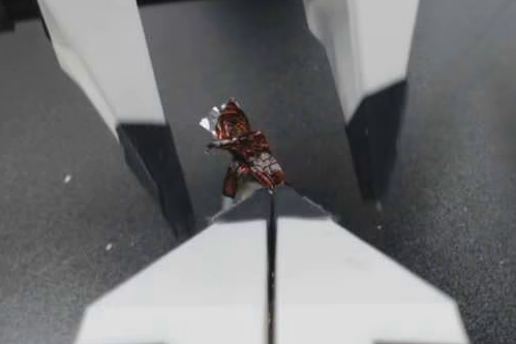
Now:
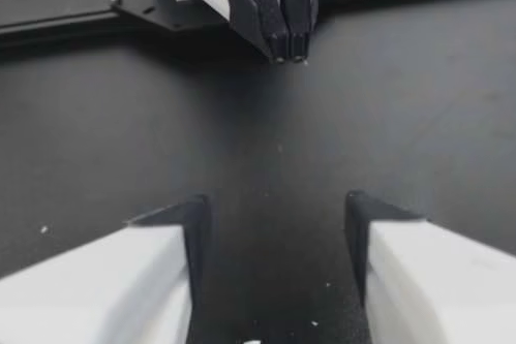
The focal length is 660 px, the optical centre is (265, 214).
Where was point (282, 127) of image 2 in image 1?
[318, 41]
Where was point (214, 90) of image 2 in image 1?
[238, 0]
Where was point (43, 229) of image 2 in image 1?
[68, 179]
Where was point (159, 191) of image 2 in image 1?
[188, 127]
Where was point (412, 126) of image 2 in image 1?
[467, 30]
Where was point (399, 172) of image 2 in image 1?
[455, 87]
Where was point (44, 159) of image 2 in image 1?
[60, 96]
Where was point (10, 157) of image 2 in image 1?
[24, 96]
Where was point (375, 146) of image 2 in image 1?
[426, 57]
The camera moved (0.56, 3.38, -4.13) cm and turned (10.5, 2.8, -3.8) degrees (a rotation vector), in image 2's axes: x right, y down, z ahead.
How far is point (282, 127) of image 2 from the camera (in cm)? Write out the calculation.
Same point in image 1: (318, 41)
Lens distortion: small
Without the rotation = (318, 41) rotated by (-10.5, -2.8, 3.8) degrees = (292, 169)
Shift in y = 169 - 127 = 42 px
Pixels from centre = 169 - 214 = -45 px
Depth = (focal length * move down - pixels from centre * move ahead) / shift = (660 * 3.38 - (-45) * (-4.13)) / 42 = (2230.8 - 185.85) / 42 = 2044.95 / 42 = 48.7 cm
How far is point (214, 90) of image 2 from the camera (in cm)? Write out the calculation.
Same point in image 1: (238, 0)
Lens distortion: small
Without the rotation = (238, 0) rotated by (-10.5, -2.8, 3.8) degrees = (217, 125)
Shift in y = 125 - 90 = 35 px
Pixels from centre = 125 - 214 = -89 px
Depth = (focal length * move down - pixels from centre * move ahead) / shift = (660 * 3.38 - (-89) * (-4.13)) / 35 = (2230.8 - 367.57) / 35 = 1863.23 / 35 = 53.2 cm
